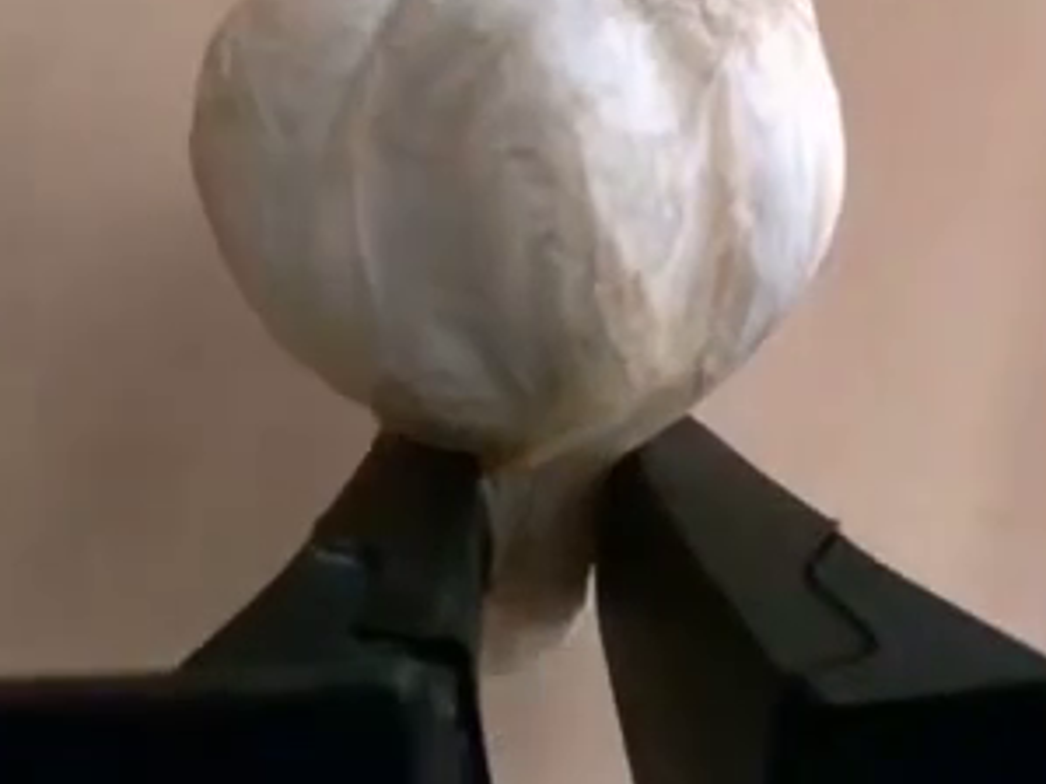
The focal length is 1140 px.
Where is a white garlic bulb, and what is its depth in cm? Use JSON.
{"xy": [523, 141], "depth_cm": 6.8}
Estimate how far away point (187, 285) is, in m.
0.128
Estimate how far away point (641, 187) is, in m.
0.069
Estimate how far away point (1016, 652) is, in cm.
6.2
